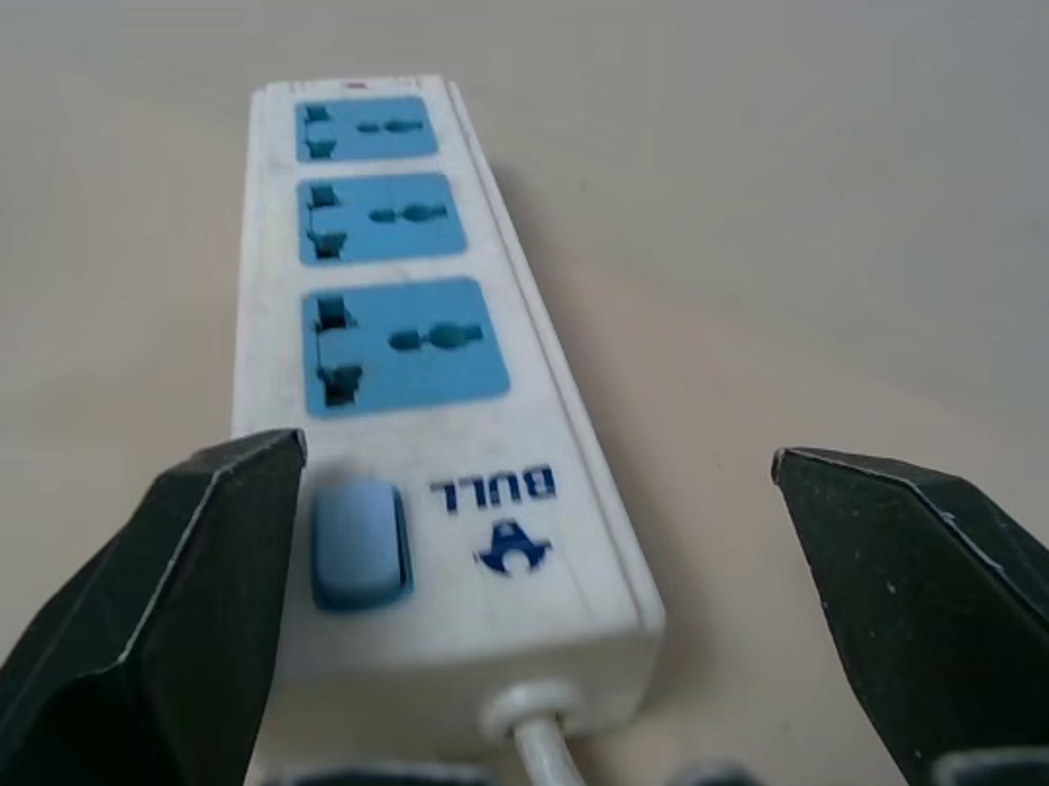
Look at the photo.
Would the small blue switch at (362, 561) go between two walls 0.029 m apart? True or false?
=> true
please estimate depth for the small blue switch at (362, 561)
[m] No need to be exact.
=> 0.10 m
